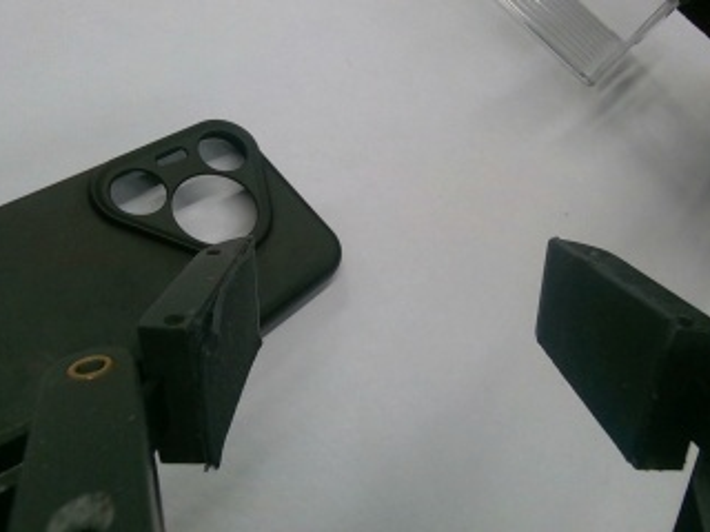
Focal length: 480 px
Estimate, in the real 3D scene, the distance from the surface at <85, 510> to the surface at <373, 391>. Report lengths in meters. 0.131m
what is distance of the surface at <176, 386> to the camera
Report lengths in meters. 0.071m
So how far away from us is the surface at <85, 510> in this picture? Report lengths in meters. 0.047m
depth of the surface at <380, 216>
Report lengths in meters. 0.209m
How far is the surface at <176, 386> located from the surface at <657, 105>? Report lengths in meters. 0.405m
